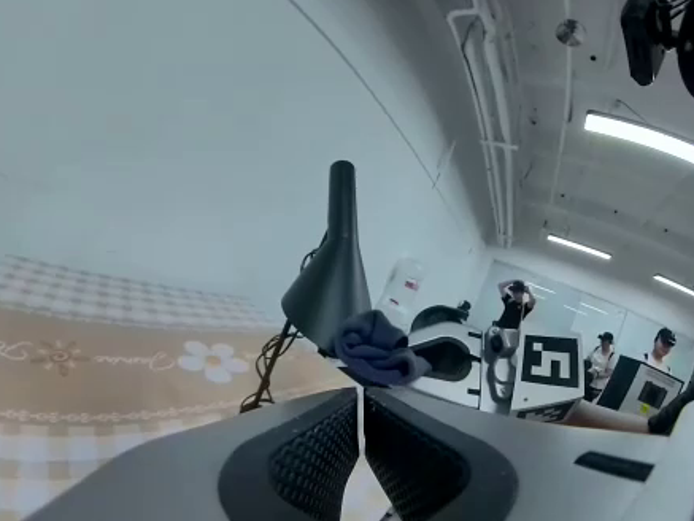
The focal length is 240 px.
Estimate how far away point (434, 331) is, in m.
0.258
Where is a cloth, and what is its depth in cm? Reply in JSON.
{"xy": [377, 353], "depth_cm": 20.7}
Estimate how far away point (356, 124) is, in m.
1.336
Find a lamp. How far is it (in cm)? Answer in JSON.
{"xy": [326, 293], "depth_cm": 28.3}
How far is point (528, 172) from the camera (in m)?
3.182
